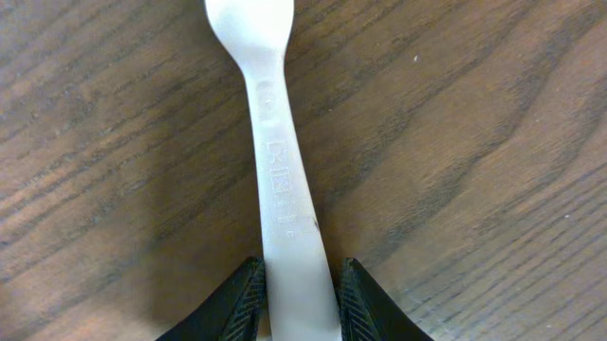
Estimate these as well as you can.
* **move to the spoon in tool frame:** left by 1 centimetre; up by 7 centimetres; forward by 3 centimetres
